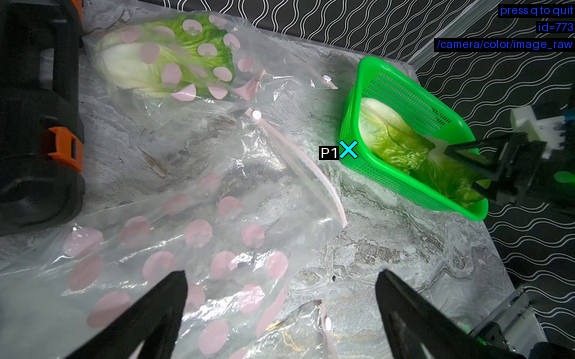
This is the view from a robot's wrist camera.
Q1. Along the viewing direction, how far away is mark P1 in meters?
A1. 0.400 metres.

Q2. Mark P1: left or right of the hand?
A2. Right.

